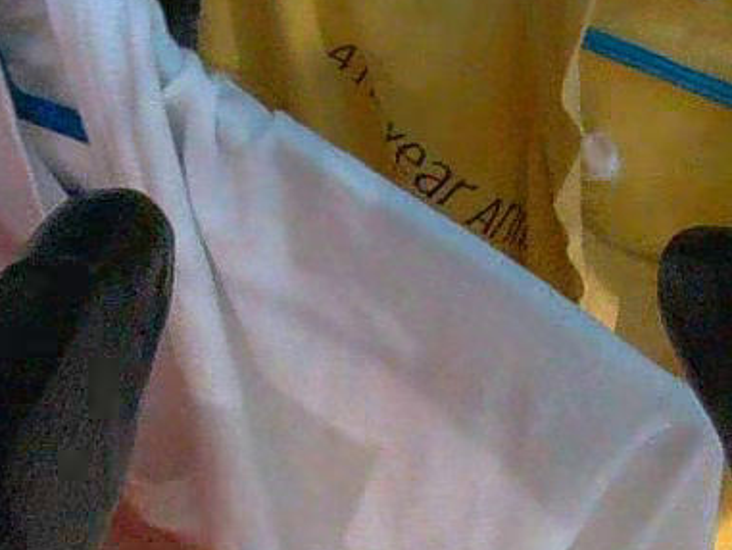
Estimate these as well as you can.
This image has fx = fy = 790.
So how far away from us is pixel (x=479, y=37) in this picture? [m] Digits only. 0.339
Report the point-to-point distance between pixel (x=709, y=162) and pixel (x=498, y=543). [m] Digits only. 0.195
Pick the nearer of pixel (x=631, y=91) and the white shirt at (x=327, y=399). Write "missing" for anything that's not in the picture. white shirt at (x=327, y=399)
